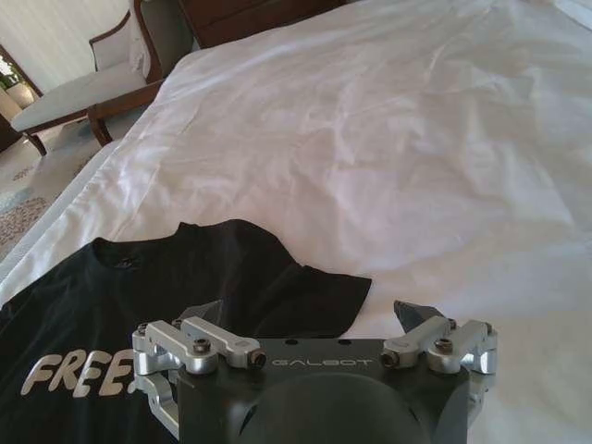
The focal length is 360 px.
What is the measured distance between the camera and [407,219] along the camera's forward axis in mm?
446

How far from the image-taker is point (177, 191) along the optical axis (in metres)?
0.68

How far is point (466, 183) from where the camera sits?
1.474 feet

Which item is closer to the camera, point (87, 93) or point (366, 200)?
point (366, 200)

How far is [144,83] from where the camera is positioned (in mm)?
2778

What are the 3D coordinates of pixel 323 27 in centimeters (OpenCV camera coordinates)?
(9.4, -60.0, 109.4)

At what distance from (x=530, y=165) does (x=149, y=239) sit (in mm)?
556

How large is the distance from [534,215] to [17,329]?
27.17 inches

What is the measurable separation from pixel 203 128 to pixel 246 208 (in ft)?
1.20

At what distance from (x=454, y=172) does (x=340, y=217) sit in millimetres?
158

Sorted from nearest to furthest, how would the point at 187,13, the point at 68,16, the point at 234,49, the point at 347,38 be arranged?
the point at 347,38 < the point at 234,49 < the point at 187,13 < the point at 68,16

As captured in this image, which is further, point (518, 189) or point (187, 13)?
point (187, 13)

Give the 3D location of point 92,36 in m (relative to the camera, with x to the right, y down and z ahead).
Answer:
(-1.857, -1.745, 3.325)

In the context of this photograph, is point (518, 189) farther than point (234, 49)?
No

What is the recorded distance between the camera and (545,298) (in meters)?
0.32

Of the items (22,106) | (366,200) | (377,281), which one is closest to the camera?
(377,281)

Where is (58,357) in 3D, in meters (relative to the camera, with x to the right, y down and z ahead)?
(-0.299, 0.170, 0.459)

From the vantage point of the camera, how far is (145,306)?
471 mm

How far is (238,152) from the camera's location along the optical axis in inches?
27.82

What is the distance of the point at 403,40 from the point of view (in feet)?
2.60

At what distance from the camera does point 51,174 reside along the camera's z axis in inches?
117.20

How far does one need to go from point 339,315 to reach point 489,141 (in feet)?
1.03

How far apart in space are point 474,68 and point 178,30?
2.92 metres
